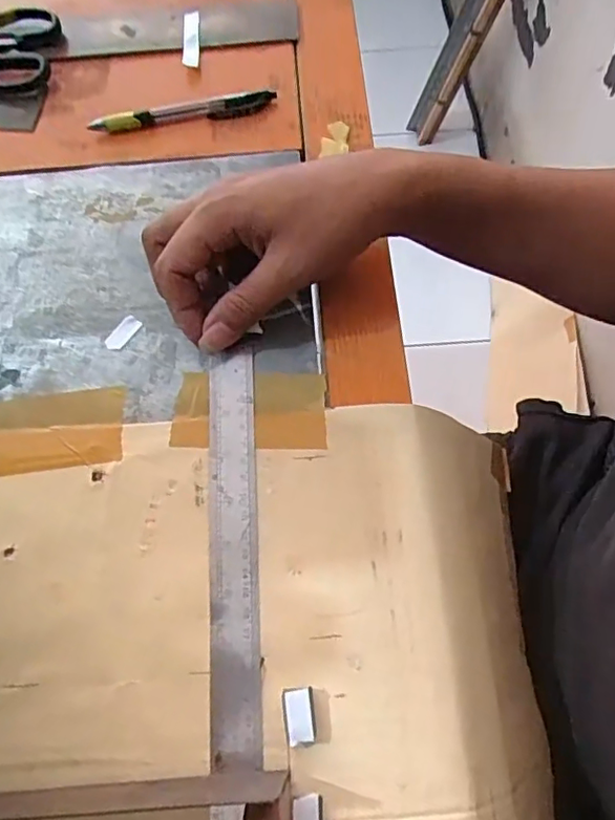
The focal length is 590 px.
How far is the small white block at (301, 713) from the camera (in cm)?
28.0
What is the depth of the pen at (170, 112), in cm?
42.1
